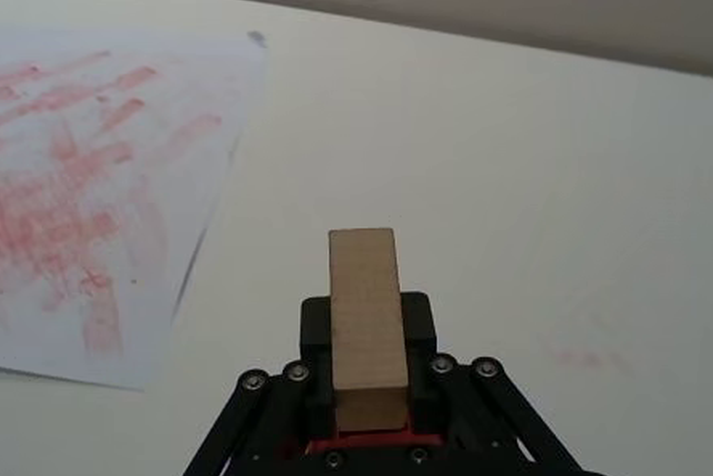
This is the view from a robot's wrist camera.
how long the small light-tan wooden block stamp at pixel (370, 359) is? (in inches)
1.9 inches.

